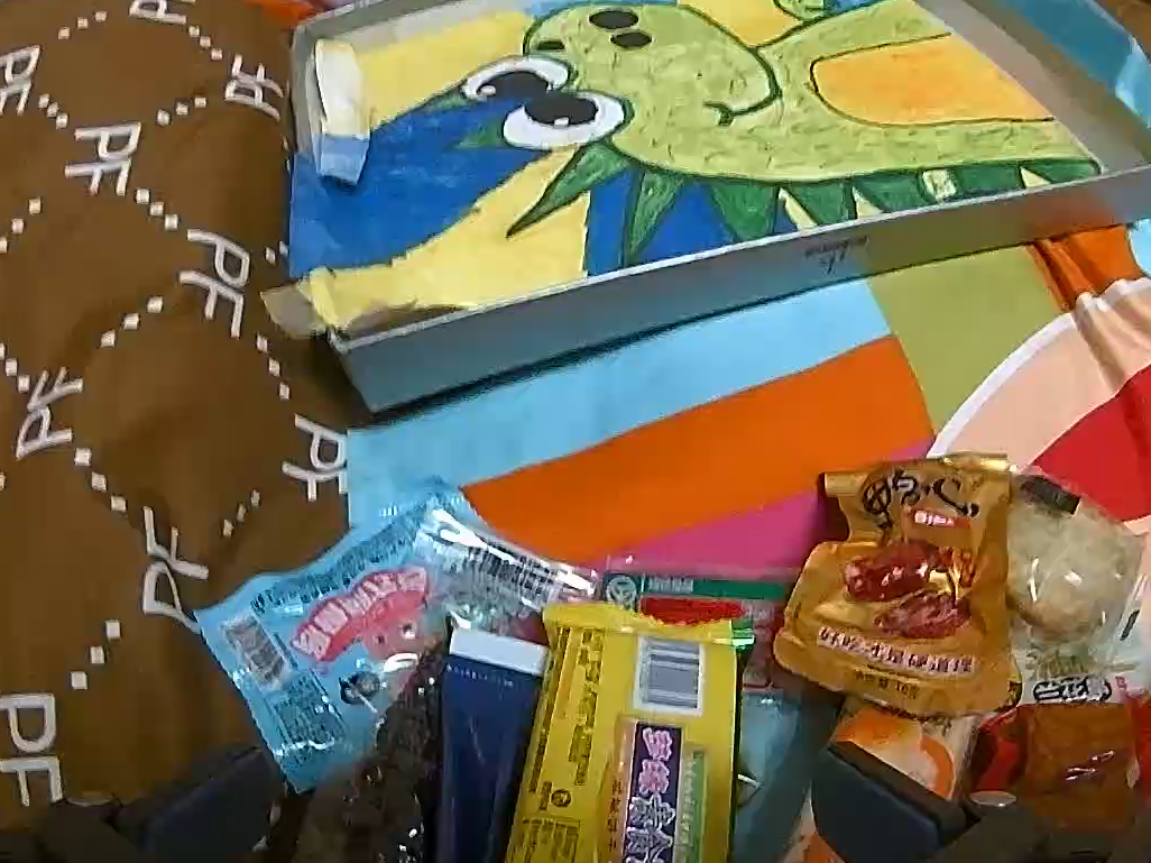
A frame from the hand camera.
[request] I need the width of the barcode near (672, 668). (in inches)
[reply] 0.7 in
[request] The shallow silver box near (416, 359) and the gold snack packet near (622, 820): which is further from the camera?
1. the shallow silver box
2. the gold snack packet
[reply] 1
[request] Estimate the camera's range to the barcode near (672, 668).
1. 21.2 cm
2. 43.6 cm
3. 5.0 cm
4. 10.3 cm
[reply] 1
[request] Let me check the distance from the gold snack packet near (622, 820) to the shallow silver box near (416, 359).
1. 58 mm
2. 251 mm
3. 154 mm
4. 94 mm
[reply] 3
